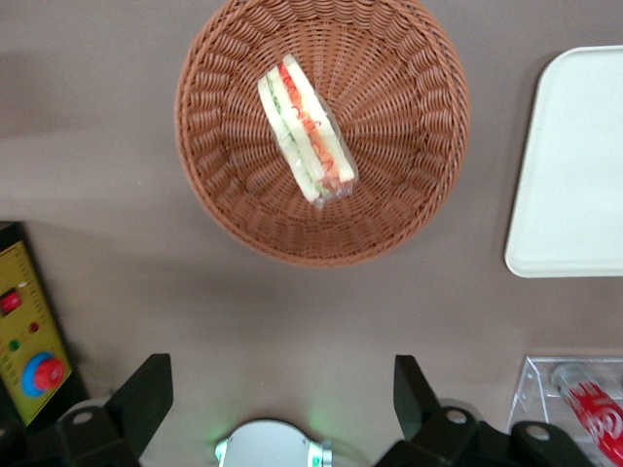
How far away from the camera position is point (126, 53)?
0.403 m

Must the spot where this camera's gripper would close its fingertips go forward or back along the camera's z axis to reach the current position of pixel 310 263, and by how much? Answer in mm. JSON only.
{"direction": "forward", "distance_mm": 277}

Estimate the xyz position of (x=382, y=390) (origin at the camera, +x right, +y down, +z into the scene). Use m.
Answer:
(0.108, 0.242, 0.599)

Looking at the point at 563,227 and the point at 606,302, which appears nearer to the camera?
the point at 563,227

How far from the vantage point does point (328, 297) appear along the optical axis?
1.727ft

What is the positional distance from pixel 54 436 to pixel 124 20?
0.423 meters

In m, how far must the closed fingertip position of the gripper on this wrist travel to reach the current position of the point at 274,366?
0.450

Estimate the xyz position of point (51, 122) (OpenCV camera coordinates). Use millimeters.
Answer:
(-307, -136, 438)

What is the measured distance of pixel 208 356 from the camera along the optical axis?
1.917 ft

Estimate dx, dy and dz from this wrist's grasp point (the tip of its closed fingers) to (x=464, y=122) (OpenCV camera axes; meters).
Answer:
(0.158, -0.165, 0.200)

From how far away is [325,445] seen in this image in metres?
0.651

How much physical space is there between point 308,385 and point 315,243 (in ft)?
0.893

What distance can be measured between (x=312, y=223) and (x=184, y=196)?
164 mm

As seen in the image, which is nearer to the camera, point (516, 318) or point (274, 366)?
point (516, 318)

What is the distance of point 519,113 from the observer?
411mm

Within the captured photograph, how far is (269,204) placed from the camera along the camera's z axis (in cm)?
45.9

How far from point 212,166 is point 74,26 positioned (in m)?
0.200

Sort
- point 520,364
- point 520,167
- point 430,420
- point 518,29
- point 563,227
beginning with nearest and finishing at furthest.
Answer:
1. point 430,420
2. point 518,29
3. point 520,167
4. point 563,227
5. point 520,364

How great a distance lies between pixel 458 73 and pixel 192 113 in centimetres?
26.0

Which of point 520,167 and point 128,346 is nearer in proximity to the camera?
point 520,167

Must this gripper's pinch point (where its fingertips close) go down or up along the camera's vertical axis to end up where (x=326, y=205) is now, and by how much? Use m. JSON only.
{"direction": "up", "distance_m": 0.092}

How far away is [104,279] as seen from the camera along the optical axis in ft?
1.740

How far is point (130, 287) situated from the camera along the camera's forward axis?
0.534 meters

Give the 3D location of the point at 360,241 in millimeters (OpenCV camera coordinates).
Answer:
(55, 4, 444)

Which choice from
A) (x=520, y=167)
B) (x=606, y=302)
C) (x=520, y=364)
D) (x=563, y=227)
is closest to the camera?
(x=520, y=167)

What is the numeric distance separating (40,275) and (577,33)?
0.718 m

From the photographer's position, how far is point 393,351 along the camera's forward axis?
1.849ft
